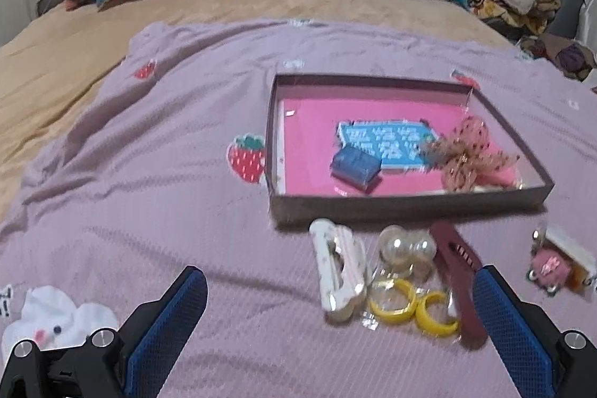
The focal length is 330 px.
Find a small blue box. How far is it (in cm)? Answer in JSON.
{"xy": [357, 164], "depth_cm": 31.4}
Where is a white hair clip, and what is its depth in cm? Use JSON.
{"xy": [338, 274], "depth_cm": 22.6}
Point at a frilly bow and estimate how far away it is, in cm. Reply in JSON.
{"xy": [464, 157], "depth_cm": 35.0}
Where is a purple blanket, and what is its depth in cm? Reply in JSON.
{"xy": [135, 183], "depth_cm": 29.2}
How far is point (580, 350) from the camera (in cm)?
5.7
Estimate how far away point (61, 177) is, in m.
0.27
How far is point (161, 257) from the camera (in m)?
0.23
